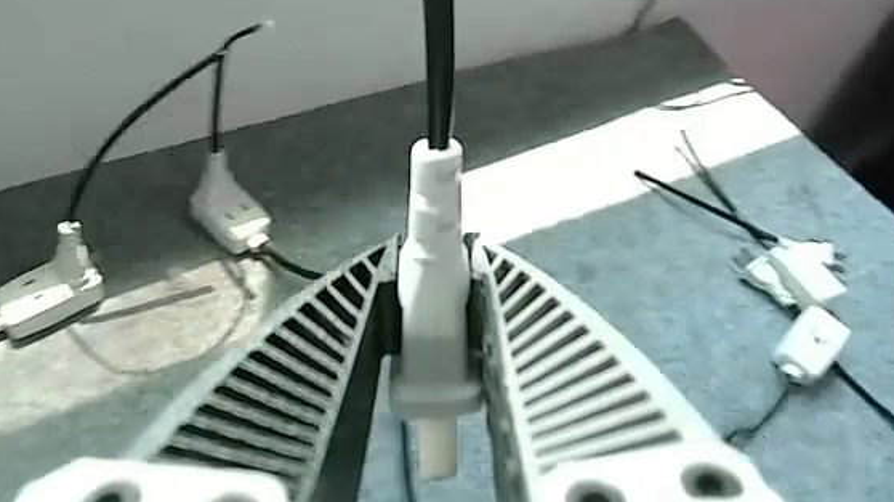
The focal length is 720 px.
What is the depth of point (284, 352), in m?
0.106
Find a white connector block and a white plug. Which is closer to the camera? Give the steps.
White connector block: at (225, 210), depth ≈ 49.6 cm
White plug: at (61, 287), depth ≈ 43.8 cm
Depths: 43.8 < 49.6
Closer: white plug
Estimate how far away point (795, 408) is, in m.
0.464
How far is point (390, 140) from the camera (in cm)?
58.2
